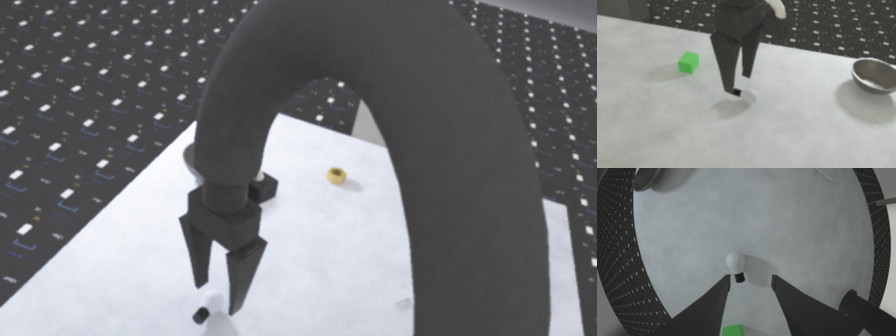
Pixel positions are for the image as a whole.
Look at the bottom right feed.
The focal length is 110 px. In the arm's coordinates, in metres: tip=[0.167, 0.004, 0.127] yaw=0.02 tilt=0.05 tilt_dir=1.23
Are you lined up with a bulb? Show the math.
Bulb: pixel (736, 265)
Spot straight below the gripper: (749, 268)
Gap right in the picture ≈ -0.021 m
Gap up in the picture ≈ 0.013 m
Picture right, in the arm's axes = (cos(yaw), sin(yaw)) = (cos(0.02), sin(0.02)) = (1.000, 0.020)
Picture up, in the arm's axes = (-sin(yaw), cos(yaw)) = (-0.020, 1.000)
Move = gap right × picture right + gap up × picture up = -0.021 × (1.000, 0.020) + 0.013 × (-0.020, 1.000) = (-0.021, 0.013) m
Target = tip + move = (0.167, 0.004) + (-0.021, 0.013) = (0.146, 0.017) m
Length of the move = √((-0.021)² + 0.013²) = 0.025 m
Lined up (within 0.02 m)? 0.025 ≥ 0.02, so no
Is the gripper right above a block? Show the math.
Block: pixel (733, 331)
Spot straight below the gripper: (749, 268)
Gap right in the picture ≈ -0.031 m
Gap up in the picture ≈ -0.142 m
Picture right, in the arm's axes = (cos(yaw), sin(yaw)) = (cos(0.02), sin(0.02)) = (1.000, 0.020)
Picture up, in the arm's axes = (-sin(yaw), cos(yaw)) = (-0.020, 1.000)
Move = gap right × picture right + gap up × picture up = -0.031 × (1.000, 0.020) + (-0.142) × (-0.020, 1.000) = (-0.028, -0.143) m
Target = tip + move = (0.167, 0.004) + (-0.028, -0.143) = (0.139, -0.139) m
Length of the move = √((-0.028)² + (-0.143)²) = 0.146 m
Lined up (within 0.02 m)? 0.146 ≥ 0.02, so no
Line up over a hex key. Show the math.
Hex key: pixel (822, 173)
Spot straight below the gripper: (749, 268)
Gap right in the picture ≈ 0.180 m
Gap up in the picture ≈ 0.231 m
Picture right, in the arm's axes = (cos(yaw), sin(yaw)) = (cos(0.02), sin(0.02)) = (1.000, 0.020)
Picture up, in the arm's axes = (-sin(yaw), cos(yaw)) = (-0.020, 1.000)
Move = gap right × picture right + gap up × picture up = 0.180 × (1.000, 0.020) + 0.231 × (-0.020, 1.000) = (0.175, 0.235) m
Target = tip + move = (0.167, 0.004) + (0.175, 0.235) = (0.342, 0.239) m
Length of the move = √(0.175² + 0.235²) = 0.293 m
Lined up before moving (within 0.02 m)? 0.293 ≥ 0.02, so no
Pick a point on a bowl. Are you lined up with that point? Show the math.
Bowl: pixel (652, 183)
Spot straight below the gripper: (749, 268)
Gap right in the picture ≈ -0.209 m
Gap up in the picture ≈ 0.178 m
Picture right, in the arm's axes = (cos(yaw), sin(yaw)) = (cos(0.02), sin(0.02)) = (1.000, 0.020)
Picture up, in the arm's axes = (-sin(yaw), cos(yaw)) = (-0.020, 1.000)
Move = gap right × picture right + gap up × picture up = -0.209 × (1.000, 0.020) + 0.178 × (-0.020, 1.000) = (-0.213, 0.174) m
Target = tip + move = (0.167, 0.004) + (-0.213, 0.174) = (-0.046, 0.178) m
Length of the move = √((-0.213)² + 0.174²) = 0.275 m
Lined up (within 0.02 m)? 0.275 ≥ 0.02, so no
